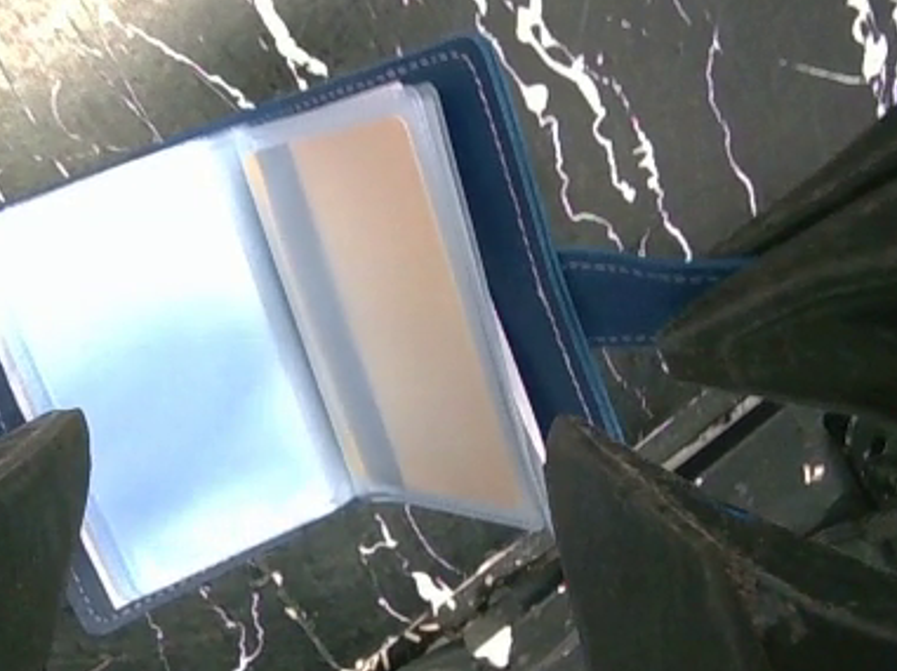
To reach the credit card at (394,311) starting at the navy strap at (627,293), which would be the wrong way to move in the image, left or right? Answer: right
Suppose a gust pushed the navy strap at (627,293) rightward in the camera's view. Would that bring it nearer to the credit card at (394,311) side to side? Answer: no
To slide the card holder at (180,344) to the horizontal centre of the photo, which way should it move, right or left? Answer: right
